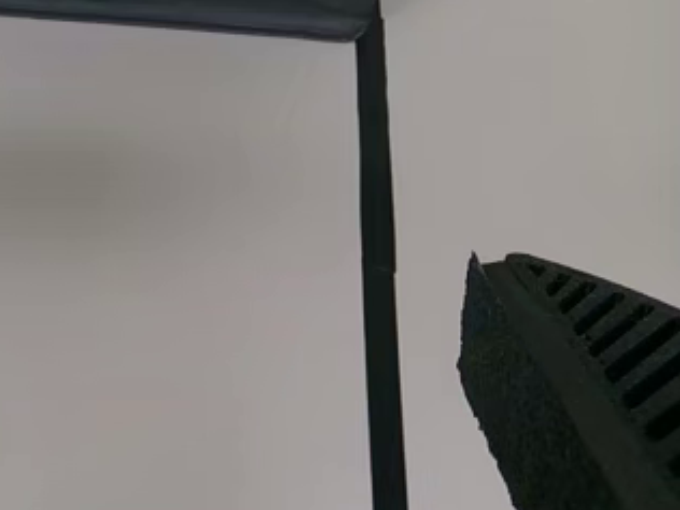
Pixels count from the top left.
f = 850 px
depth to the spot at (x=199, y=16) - 517 mm.
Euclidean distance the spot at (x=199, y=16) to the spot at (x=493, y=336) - 452 mm.
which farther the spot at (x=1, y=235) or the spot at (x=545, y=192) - The spot at (x=545, y=192).
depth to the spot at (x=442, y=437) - 449 mm.
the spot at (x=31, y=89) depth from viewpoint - 486 mm.
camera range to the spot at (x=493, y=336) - 107 mm.
